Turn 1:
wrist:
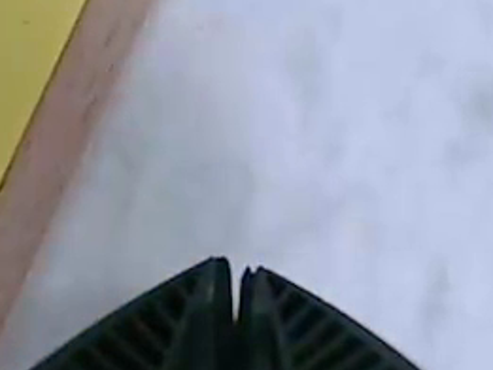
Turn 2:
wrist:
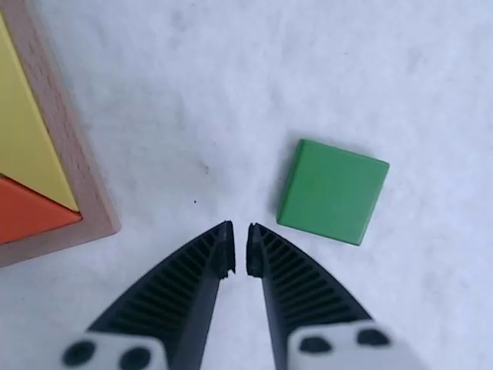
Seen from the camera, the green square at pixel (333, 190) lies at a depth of 138 mm.
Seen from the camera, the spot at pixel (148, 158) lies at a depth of 144 mm.
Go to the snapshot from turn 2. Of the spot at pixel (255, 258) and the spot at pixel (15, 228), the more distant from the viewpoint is the spot at pixel (15, 228).
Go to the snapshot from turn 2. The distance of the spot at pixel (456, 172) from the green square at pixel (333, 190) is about 52 mm.
